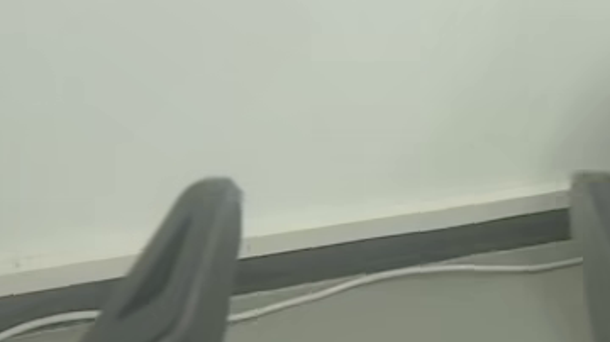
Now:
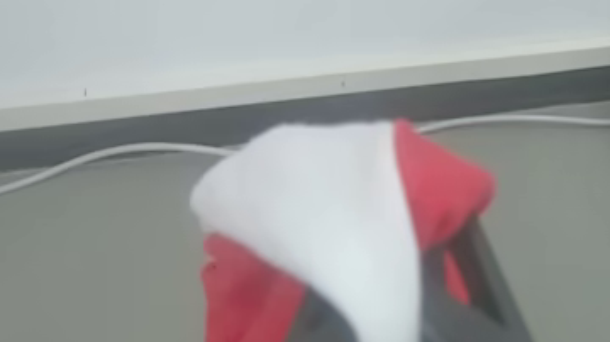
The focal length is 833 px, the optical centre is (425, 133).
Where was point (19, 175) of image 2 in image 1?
out of view
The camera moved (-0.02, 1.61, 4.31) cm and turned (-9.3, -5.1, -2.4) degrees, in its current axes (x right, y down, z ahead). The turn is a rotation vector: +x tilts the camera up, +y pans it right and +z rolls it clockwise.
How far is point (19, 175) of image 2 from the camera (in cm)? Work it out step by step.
In image 1: out of view, so can't triangulate
Estimated depth ≈ 71.2 cm
